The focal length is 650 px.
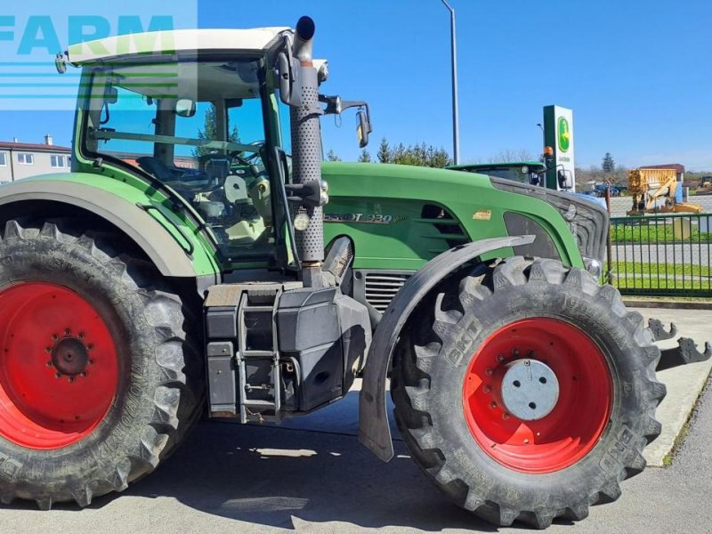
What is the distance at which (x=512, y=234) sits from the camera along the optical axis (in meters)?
4.01

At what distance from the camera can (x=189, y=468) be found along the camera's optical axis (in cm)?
427

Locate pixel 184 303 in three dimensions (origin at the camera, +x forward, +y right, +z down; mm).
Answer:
(3691, -969, 209)

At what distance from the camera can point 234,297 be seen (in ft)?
11.6

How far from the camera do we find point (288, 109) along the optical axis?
388cm

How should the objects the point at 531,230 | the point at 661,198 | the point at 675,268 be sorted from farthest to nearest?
the point at 661,198, the point at 675,268, the point at 531,230

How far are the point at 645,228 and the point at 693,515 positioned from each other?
28.4 ft

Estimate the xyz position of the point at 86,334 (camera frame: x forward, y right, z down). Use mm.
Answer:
(3781, -1560, 389)

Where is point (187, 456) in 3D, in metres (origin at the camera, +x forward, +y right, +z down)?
(4.47, -1.16, 1.30)

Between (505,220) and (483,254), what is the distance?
33 cm

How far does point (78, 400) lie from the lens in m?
3.83

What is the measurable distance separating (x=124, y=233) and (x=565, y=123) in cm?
1621

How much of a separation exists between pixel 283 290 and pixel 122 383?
100 cm

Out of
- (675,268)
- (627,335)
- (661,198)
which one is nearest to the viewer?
(627,335)

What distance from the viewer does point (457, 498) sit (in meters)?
3.30

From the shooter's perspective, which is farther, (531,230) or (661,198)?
(661,198)

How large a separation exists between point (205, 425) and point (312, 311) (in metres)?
2.13

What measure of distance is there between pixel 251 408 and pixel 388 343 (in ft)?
2.70

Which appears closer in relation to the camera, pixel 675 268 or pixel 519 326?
pixel 519 326

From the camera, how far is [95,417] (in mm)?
3744

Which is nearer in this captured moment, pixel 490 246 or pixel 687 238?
pixel 490 246

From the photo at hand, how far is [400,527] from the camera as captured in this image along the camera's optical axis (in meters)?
3.36

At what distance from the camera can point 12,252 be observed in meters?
3.63
